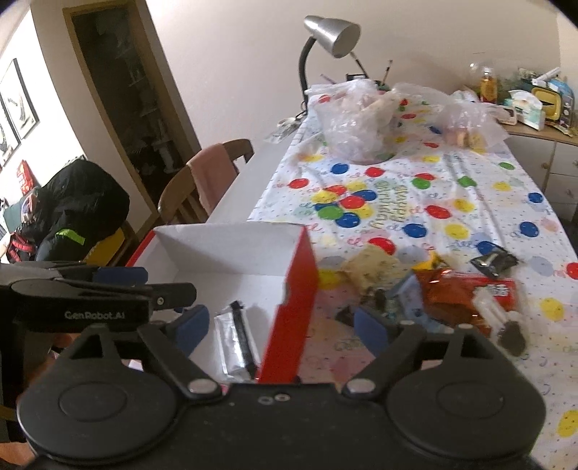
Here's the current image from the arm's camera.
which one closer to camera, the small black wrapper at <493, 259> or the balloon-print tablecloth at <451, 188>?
It looks like the small black wrapper is nearer.

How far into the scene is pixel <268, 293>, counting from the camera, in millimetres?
About 406 millimetres.

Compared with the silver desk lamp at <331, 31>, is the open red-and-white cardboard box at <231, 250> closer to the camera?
yes

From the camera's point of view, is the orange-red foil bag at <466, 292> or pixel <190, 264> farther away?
Pixel <190, 264>, it's more distant.

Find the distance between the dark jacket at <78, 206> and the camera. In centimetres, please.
Roughly 132.6 centimetres.

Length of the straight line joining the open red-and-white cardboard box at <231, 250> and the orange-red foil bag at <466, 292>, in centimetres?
Roughly 33.6 centimetres.

